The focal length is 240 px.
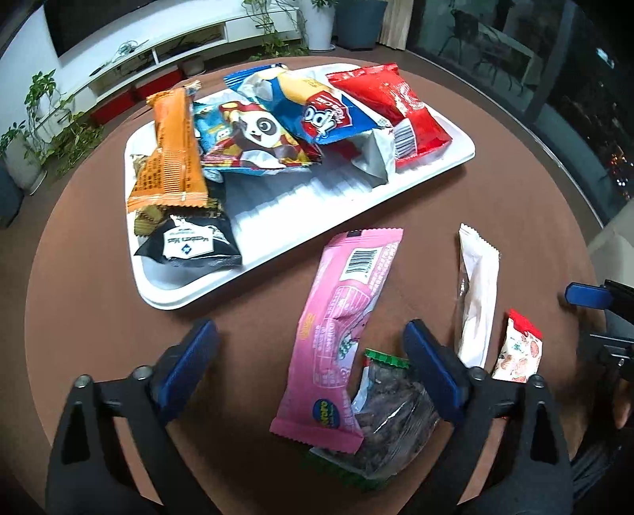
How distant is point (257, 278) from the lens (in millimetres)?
158

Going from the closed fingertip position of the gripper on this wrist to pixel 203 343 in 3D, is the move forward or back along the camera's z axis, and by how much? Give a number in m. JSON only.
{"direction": "back", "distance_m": 0.035}

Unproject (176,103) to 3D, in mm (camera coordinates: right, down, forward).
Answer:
(-98, -112, 133)

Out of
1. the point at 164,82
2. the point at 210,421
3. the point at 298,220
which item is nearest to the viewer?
the point at 210,421

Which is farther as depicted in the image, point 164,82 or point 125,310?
point 164,82

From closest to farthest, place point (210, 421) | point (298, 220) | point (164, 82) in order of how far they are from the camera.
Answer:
point (210, 421) < point (298, 220) < point (164, 82)

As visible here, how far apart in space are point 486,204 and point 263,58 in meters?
2.192

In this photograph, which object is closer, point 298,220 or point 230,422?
point 230,422

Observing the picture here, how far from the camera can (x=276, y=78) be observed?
170mm

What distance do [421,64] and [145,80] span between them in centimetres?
256.4

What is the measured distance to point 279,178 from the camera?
0.640ft

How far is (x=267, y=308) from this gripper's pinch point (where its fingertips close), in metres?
0.033

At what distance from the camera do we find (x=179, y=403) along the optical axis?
65mm

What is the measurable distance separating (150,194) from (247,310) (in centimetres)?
9.4

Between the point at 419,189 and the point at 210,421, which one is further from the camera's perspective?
the point at 419,189

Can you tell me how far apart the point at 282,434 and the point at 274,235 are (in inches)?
5.06

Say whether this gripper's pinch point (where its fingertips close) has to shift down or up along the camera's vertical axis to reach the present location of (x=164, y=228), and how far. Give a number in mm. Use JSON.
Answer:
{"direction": "up", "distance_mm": 51}

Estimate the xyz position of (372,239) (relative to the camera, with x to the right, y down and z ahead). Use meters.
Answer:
(0.036, -0.010, 0.140)

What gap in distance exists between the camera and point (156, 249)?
11.9 centimetres

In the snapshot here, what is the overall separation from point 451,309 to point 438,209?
0.285 feet

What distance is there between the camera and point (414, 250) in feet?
0.545

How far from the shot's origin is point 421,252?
0.165 m

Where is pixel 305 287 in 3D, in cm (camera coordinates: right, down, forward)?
(-0.3, 1.9, 15.5)

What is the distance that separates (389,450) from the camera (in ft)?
0.330

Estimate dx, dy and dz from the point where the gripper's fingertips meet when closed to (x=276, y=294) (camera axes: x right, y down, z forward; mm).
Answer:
(-21, -11, 23)

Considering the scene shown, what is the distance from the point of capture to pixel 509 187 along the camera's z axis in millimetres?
193

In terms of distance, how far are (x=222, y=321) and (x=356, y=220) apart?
11.7 cm
